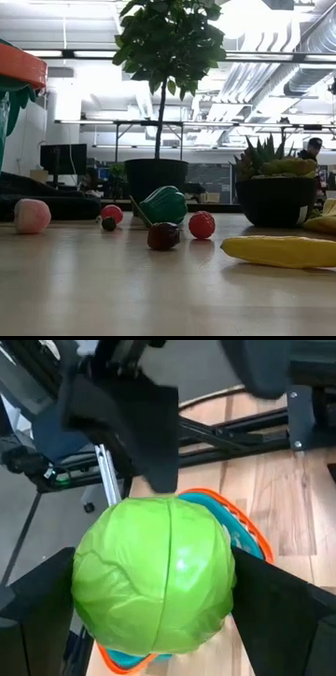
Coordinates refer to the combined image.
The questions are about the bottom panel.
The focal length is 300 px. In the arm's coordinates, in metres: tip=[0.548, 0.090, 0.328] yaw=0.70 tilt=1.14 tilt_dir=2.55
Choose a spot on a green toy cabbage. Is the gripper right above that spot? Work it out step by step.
Green toy cabbage: at (155, 574)
Going straight down, the gripper lands at: (153, 560)
Offset right in the picture ≈ 0.009 m
Offset up in the picture ≈ -0.017 m
Picture right, in the arm's axes = (cos(yaw), sin(yaw)) = (cos(0.70), sin(0.70)) = (0.765, 0.644)
Picture up, in the arm's axes = (-sin(yaw), cos(yaw)) = (-0.644, 0.765)
Move = offset right × picture right + offset up × picture up = 0.009 × (0.765, 0.644) + (-0.017) × (-0.644, 0.765) = (0.018, -0.007) m
Goal = tip + move = (0.548, 0.090) + (0.018, -0.007) = (0.566, 0.083) m
Length of the move = √(0.018² + (-0.007)²) = 0.019 m
Lined up (within 0.02 m)? 0.019 < 0.02, so yes
